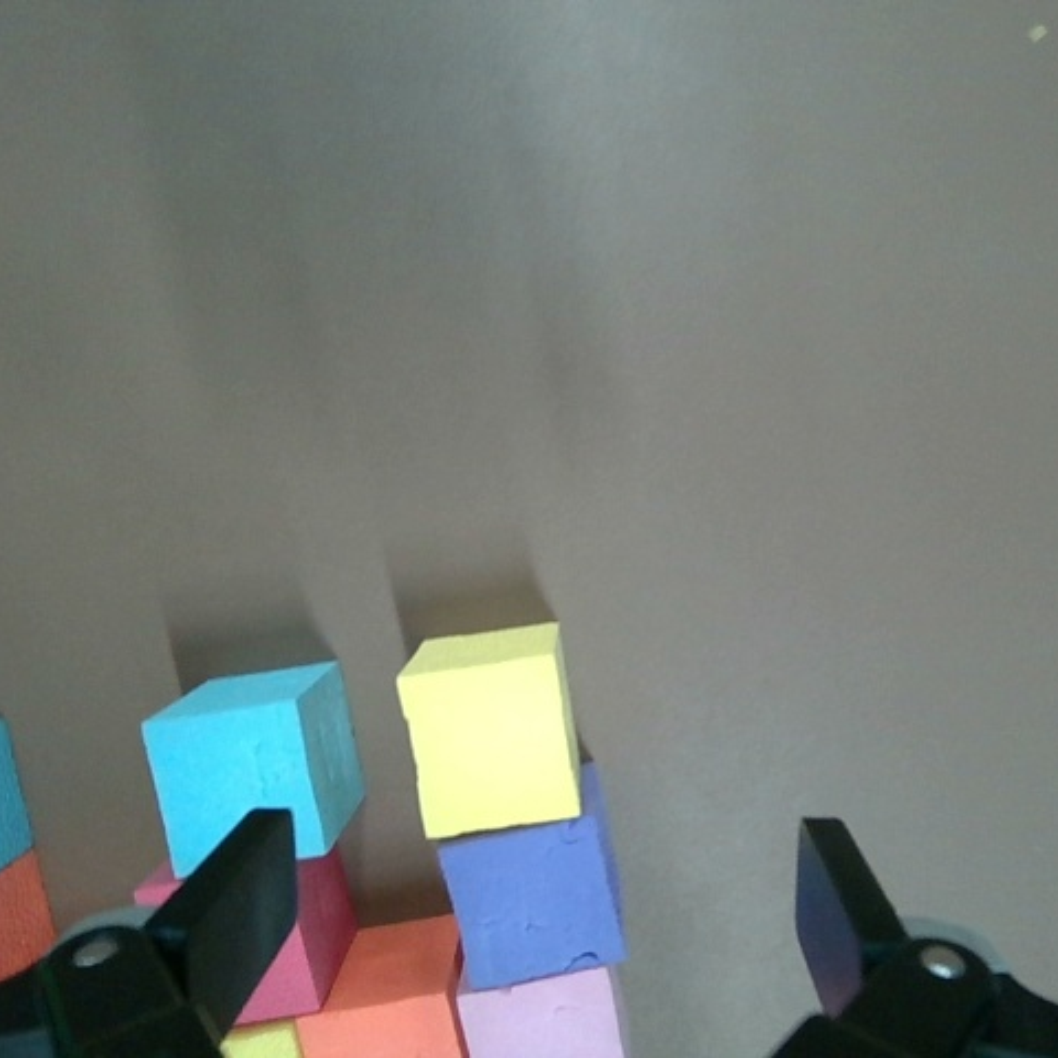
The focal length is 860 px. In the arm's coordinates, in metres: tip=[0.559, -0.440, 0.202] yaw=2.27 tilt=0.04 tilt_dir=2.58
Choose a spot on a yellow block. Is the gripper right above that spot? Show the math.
Yellow block: pixel (486, 699)
Spot straight below the gripper: (560, 678)
Offset right in the picture ≈ -0.026 m
Offset up in the picture ≈ -0.007 m
Picture right, in the arm's axes = (cos(yaw), sin(yaw)) = (cos(2.27), sin(2.27)) = (-0.644, 0.765)
Picture up, in the arm's axes = (-sin(yaw), cos(yaw)) = (-0.765, -0.644)
Move = offset right × picture right + offset up × picture up = -0.026 × (-0.644, 0.765) + (-0.007) × (-0.765, -0.644) = (0.022, -0.015) m
Goal = tip + move = (0.559, -0.440) + (0.022, -0.015) = (0.581, -0.455) m
Distance to move = √(0.022² + (-0.015)²) = 0.027 m
Lined up (within 0.02 m)? 0.027 ≥ 0.02, so no
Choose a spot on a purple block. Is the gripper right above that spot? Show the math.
Purple block: pixel (534, 891)
Spot straight below the gripper: (560, 678)
Offset right in the picture ≈ -0.011 m
Offset up in the picture ≈ -0.083 m
Picture right, in the arm's axes = (cos(yaw), sin(yaw)) = (cos(2.27), sin(2.27)) = (-0.644, 0.765)
Picture up, in the arm's axes = (-sin(yaw), cos(yaw)) = (-0.765, -0.644)
Move = offset right × picture right + offset up × picture up = -0.011 × (-0.644, 0.765) + (-0.083) × (-0.765, -0.644) = (0.071, 0.045) m
Goal = tip + move = (0.559, -0.440) + (0.071, 0.045) = (0.630, -0.395) m
Distance to move = √(0.071² + 0.045²) = 0.084 m
Lined up (within 0.02 m)? 0.084 ≥ 0.02, so no
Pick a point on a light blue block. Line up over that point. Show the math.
Light blue block: pixel (265, 739)
Spot straight below the gripper: (560, 678)
Offset right in the picture ≈ -0.108 m
Offset up in the picture ≈ -0.020 m
Picture right, in the arm's axes = (cos(yaw), sin(yaw)) = (cos(2.27), sin(2.27)) = (-0.644, 0.765)
Picture up, in the arm's axes = (-sin(yaw), cos(yaw)) = (-0.765, -0.644)
Move = offset right × picture right + offset up × picture up = -0.108 × (-0.644, 0.765) + (-0.020) × (-0.765, -0.644) = (0.085, -0.070) m
Goal = tip + move = (0.559, -0.440) + (0.085, -0.070) = (0.644, -0.510) m
Distance to move = √(0.085² + (-0.070)²) = 0.110 m
Lined up to begin with (within 0.02 m)? 0.110 ≥ 0.02, so no
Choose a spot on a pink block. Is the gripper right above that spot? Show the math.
Pink block: pixel (298, 979)
Spot straight below the gripper: (560, 678)
Offset right in the picture ≈ -0.102 m
Offset up in the picture ≈ -0.115 m
Picture right, in the arm's axes = (cos(yaw), sin(yaw)) = (cos(2.27), sin(2.27)) = (-0.644, 0.765)
Picture up, in the arm's axes = (-sin(yaw), cos(yaw)) = (-0.765, -0.644)
Move = offset right × picture right + offset up × picture up = -0.102 × (-0.644, 0.765) + (-0.115) × (-0.765, -0.644) = (0.154, -0.004) m
Goal = tip + move = (0.559, -0.440) + (0.154, -0.004) = (0.713, -0.444) m
Distance to move = √(0.154² + (-0.004)²) = 0.154 m
Lined up (within 0.02 m)? 0.154 ≥ 0.02, so no
